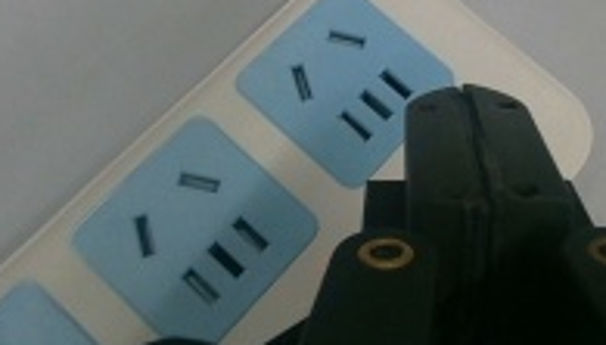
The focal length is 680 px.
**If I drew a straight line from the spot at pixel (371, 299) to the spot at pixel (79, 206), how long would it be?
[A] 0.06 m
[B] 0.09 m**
[B]

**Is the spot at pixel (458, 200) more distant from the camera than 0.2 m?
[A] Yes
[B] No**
[B]

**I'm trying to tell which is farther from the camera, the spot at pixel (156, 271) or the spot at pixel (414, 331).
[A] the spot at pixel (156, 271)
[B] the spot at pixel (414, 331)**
[A]

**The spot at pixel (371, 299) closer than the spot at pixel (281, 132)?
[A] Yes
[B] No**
[A]

